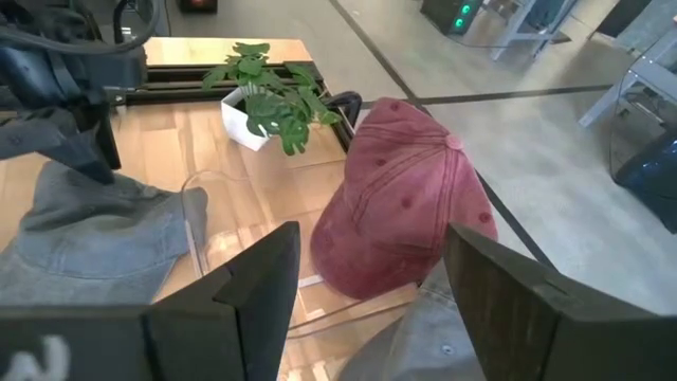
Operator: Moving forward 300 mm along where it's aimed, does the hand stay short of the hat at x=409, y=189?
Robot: Nope
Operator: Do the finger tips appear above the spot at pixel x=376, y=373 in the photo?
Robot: Yep
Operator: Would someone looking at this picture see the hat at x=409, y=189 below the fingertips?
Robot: Nope
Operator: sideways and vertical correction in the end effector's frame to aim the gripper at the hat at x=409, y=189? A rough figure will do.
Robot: 2 in right, then 2 in down
